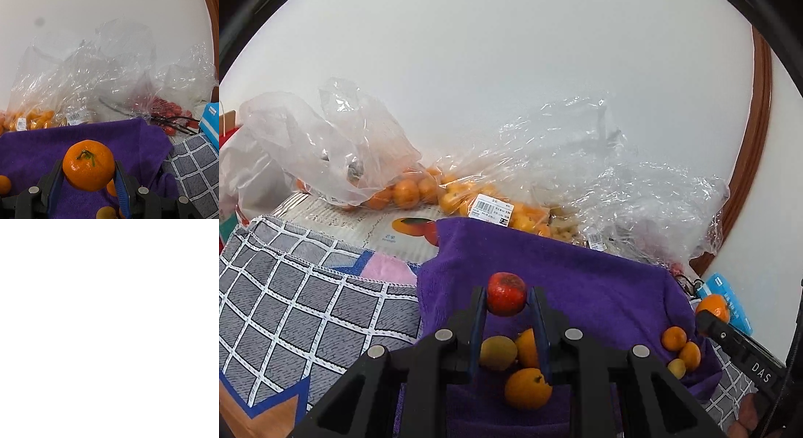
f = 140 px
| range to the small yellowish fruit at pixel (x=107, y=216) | 12 cm |
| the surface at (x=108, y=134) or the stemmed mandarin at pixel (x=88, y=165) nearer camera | the stemmed mandarin at pixel (x=88, y=165) |
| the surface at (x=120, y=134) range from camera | 25 cm |
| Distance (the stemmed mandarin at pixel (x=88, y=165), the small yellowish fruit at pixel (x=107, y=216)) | 8 cm |
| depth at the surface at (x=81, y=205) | 15 cm |
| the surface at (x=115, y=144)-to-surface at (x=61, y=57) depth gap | 10 cm |
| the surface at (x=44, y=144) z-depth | 26 cm |
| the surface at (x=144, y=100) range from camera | 26 cm |
